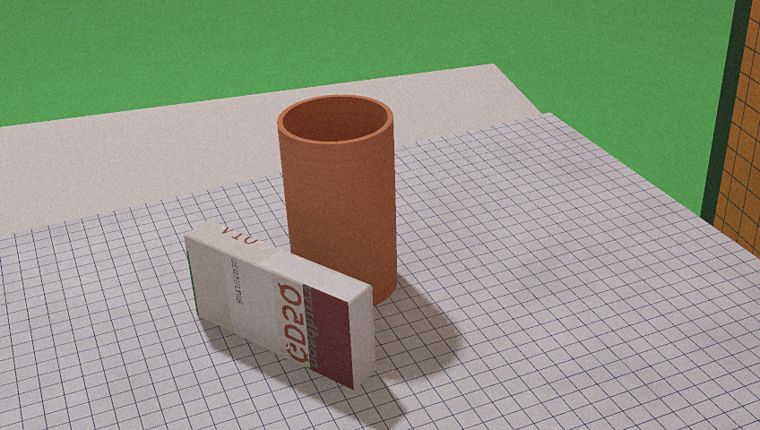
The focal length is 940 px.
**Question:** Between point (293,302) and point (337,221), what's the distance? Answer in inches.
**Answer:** 2.1 in

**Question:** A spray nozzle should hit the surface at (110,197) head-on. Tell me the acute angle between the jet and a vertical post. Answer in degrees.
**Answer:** 0°

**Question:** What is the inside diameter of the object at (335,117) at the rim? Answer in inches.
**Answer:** 2.2 in

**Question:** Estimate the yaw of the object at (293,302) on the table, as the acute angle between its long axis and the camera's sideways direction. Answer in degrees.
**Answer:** 36°

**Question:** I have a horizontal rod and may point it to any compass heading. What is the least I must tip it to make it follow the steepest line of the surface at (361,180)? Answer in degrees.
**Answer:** 90°

